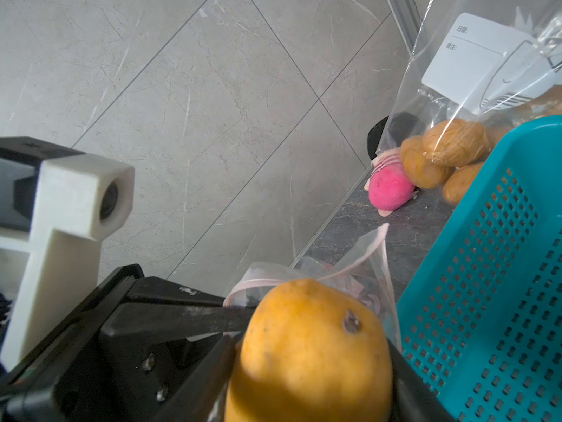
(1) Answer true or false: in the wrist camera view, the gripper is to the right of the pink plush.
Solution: false
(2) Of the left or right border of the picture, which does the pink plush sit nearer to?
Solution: right
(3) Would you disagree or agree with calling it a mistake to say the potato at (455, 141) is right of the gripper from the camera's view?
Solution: disagree
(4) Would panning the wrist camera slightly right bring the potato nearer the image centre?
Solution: yes
